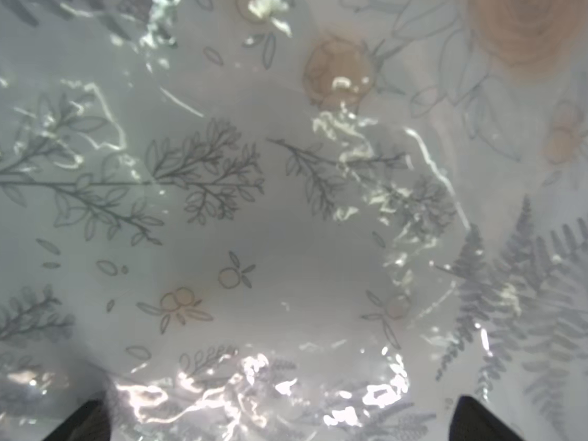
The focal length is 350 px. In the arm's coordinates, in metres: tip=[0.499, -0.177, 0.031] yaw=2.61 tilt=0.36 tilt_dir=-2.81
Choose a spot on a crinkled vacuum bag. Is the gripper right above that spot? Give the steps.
Crinkled vacuum bag: at (284, 173)
Going straight down, the gripper lands at: (264, 387)
Gap right in the image ≈ 0.006 m
Gap up in the image ≈ 0.060 m
Image right, in the arm's axes = (cos(yaw), sin(yaw)) = (cos(2.61), sin(2.61)) = (-0.862, 0.507)
Image up, in the arm's axes = (-sin(yaw), cos(yaw)) = (-0.507, -0.862)
Move = gap right × image right + gap up × image up = 0.006 × (-0.862, 0.507) + 0.060 × (-0.507, -0.862) = (-0.036, -0.049) m
New position = tip + move = (0.499, -0.177) + (-0.036, -0.049) = (0.463, -0.226) m
Distance to move = √((-0.036)² + (-0.049)²) = 0.061 m
Lined up (within 0.02 m)? 0.061 ≥ 0.02, so no
